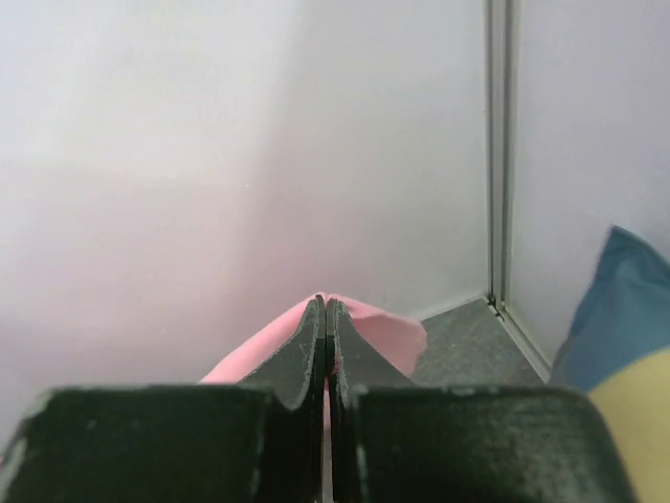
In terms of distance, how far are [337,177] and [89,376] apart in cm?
54.3

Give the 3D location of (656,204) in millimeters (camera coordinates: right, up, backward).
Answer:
(300, 44, -375)

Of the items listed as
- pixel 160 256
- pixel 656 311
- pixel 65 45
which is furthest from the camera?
pixel 160 256

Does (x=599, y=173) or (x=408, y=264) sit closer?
(x=599, y=173)

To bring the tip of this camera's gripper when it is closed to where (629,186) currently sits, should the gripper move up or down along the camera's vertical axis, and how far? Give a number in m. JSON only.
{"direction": "up", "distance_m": 0.086}

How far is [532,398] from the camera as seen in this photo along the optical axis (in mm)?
34

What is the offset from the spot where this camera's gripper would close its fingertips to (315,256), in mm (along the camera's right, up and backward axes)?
(-26, 15, -503)

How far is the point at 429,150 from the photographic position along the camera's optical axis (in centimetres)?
58.0

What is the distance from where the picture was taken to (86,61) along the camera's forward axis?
419mm

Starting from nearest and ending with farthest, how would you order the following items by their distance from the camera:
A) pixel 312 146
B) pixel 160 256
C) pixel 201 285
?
pixel 312 146
pixel 160 256
pixel 201 285

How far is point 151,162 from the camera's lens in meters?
0.498

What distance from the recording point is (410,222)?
655mm

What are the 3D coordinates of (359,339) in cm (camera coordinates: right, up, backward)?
(0.7, -2.2, -10.5)

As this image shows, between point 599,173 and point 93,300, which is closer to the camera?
point 599,173

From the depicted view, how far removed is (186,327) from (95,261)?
0.599ft

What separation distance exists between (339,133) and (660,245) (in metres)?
0.368

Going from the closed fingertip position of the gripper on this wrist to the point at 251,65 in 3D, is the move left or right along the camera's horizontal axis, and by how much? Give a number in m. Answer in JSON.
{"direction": "left", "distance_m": 0.090}

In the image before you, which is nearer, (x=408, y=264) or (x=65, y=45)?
(x=65, y=45)

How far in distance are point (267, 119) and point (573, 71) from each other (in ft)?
1.113

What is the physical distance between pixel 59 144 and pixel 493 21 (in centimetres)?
52.5

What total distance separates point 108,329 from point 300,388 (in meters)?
0.671

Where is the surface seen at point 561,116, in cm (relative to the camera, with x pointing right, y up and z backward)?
(25.8, 15.3, -45.8)

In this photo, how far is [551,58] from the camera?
0.443 metres

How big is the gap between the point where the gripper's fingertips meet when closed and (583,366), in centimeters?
35.3

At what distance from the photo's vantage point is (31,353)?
634mm

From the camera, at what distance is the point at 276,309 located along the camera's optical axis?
704mm

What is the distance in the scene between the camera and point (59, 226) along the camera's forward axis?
1.701ft
